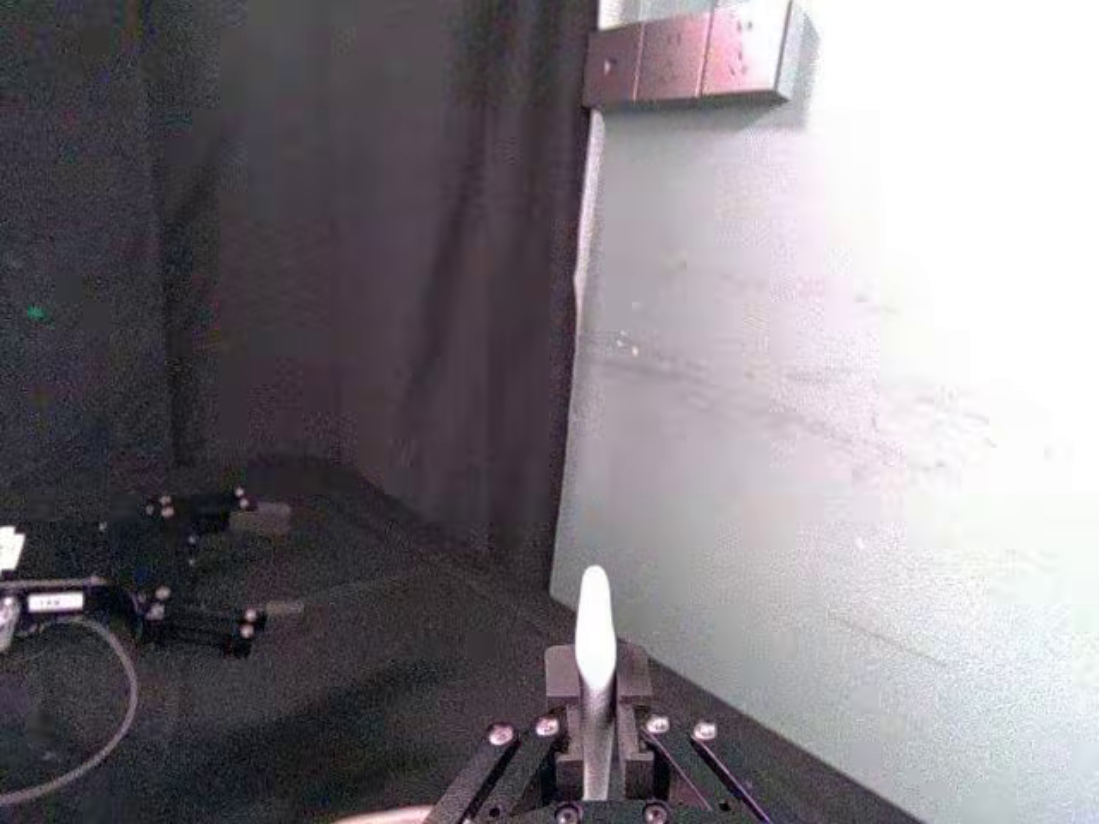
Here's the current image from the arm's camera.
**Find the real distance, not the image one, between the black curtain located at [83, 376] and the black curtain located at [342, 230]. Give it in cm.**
31.1 cm.

